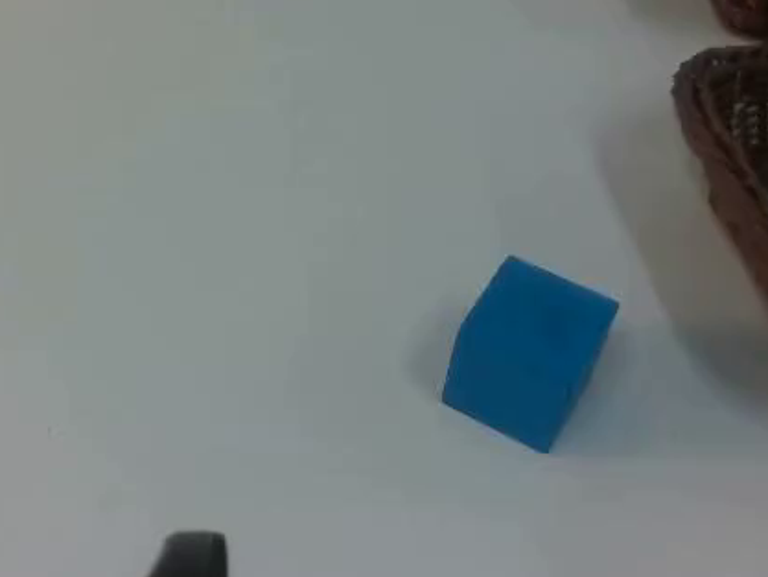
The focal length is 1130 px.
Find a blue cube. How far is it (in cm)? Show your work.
Pixel: (531, 340)
Endpoints: (489, 424), (561, 279)
Size in pixels = √((561 - 489)² + (424 - 279)²) = 162 px
Physical size ≈ 6.6 cm
Depth = focal length × physical size / size in pixels = 1130 × 6.6 / 162 = 46.0 cm
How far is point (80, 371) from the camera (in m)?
0.483
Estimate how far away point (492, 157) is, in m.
0.579
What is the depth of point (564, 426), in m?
0.472
